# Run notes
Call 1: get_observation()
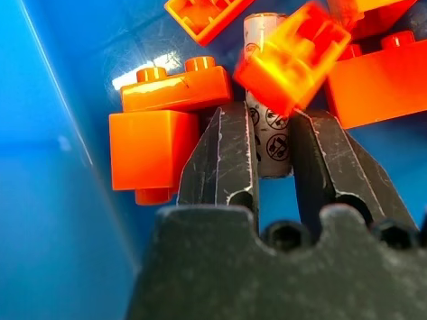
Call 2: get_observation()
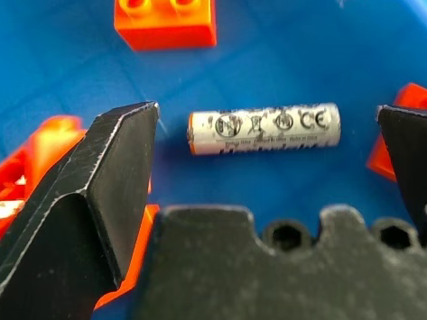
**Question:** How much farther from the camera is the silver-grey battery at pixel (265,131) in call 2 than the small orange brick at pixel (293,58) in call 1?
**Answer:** 24 mm

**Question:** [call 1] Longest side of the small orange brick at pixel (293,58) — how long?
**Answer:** 28 mm

